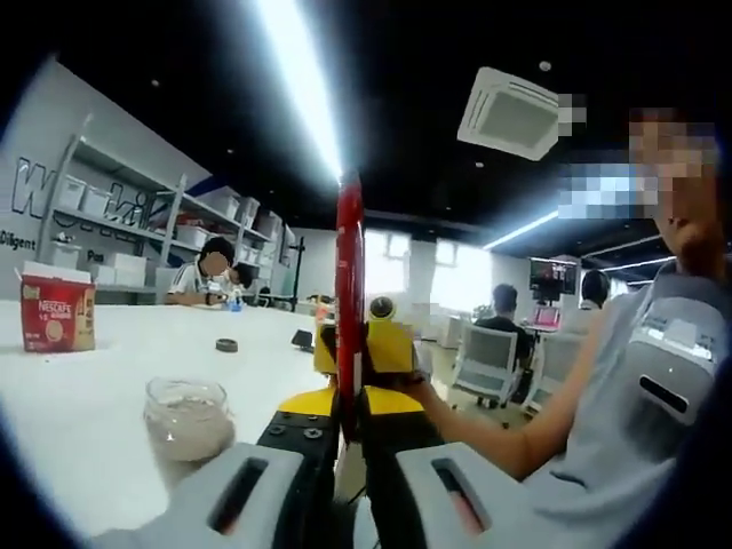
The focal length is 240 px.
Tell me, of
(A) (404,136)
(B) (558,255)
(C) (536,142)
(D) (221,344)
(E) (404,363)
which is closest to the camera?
(E) (404,363)

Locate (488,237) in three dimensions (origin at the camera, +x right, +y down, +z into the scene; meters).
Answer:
(2.914, -0.885, 4.744)

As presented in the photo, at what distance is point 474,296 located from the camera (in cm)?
497.0

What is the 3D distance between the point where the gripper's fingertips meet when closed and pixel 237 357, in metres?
0.670

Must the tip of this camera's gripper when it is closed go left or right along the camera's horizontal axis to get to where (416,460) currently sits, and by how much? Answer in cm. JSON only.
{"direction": "right", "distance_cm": 1.9}

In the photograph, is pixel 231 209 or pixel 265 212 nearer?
pixel 231 209

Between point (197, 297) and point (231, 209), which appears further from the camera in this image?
point (231, 209)

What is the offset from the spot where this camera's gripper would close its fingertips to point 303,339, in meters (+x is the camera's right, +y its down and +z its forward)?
(-0.208, 0.191, 0.782)

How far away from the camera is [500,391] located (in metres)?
1.348

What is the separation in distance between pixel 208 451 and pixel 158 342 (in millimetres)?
680

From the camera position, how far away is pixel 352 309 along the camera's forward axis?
10.4 centimetres

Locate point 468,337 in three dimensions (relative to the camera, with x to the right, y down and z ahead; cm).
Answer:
(82.8, 45.4, 163.1)

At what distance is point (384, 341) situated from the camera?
12.3 cm

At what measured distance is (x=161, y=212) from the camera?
2244 millimetres

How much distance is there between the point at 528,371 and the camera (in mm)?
1754

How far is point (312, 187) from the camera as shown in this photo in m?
3.934

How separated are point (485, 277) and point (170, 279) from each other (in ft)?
18.420

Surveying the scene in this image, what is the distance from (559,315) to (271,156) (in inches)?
163.88

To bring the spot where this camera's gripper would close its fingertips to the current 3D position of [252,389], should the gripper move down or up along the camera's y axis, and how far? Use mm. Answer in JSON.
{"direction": "down", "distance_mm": 204}

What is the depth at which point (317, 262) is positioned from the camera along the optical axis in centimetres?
556.2

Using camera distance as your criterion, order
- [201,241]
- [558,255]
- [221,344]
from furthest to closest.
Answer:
1. [558,255]
2. [201,241]
3. [221,344]

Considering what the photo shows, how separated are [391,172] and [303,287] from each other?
11.094 feet

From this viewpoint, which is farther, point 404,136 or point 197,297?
point 404,136

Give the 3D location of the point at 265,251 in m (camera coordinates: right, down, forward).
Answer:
(-1.941, -0.553, 4.842)

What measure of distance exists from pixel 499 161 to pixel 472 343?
85.87 inches

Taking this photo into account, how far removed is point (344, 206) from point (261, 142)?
3220 millimetres

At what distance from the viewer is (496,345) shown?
1444 mm
